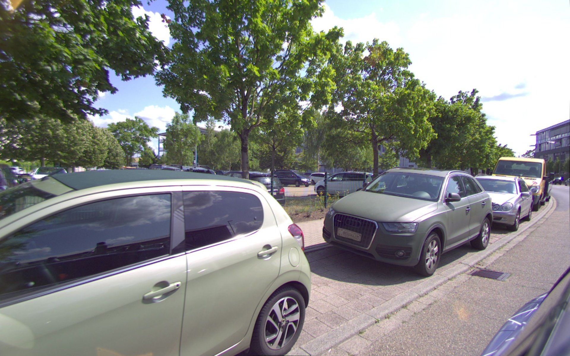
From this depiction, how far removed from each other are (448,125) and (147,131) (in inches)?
2726

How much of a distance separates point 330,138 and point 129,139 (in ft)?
211

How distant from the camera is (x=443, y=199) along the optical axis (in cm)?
481

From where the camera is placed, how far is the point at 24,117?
7.48m

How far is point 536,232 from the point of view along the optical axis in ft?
26.4

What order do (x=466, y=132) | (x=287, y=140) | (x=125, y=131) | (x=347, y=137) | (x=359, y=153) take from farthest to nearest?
(x=125, y=131) → (x=359, y=153) → (x=466, y=132) → (x=347, y=137) → (x=287, y=140)

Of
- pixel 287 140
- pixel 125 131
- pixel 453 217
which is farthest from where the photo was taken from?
pixel 125 131

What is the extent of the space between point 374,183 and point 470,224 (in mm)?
1827

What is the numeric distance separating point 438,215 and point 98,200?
4.43 m

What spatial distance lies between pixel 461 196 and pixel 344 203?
2378mm

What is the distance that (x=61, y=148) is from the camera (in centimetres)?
2022

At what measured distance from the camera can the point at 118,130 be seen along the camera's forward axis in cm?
6798

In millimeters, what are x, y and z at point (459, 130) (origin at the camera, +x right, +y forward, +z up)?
(12571, 20812, 2979)

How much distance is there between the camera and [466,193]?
5.38m

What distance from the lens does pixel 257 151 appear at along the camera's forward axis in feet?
108

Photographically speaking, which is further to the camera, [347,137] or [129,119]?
[129,119]

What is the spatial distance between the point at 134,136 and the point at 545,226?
7862 cm

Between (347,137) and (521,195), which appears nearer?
(521,195)

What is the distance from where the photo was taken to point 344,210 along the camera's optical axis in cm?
479

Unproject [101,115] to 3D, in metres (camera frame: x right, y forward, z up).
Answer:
(-5.09, 8.34, 1.61)

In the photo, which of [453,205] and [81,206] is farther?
[453,205]

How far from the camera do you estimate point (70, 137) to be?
20.0 m

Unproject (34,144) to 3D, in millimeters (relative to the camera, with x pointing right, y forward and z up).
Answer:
(-16712, 19964, 1945)
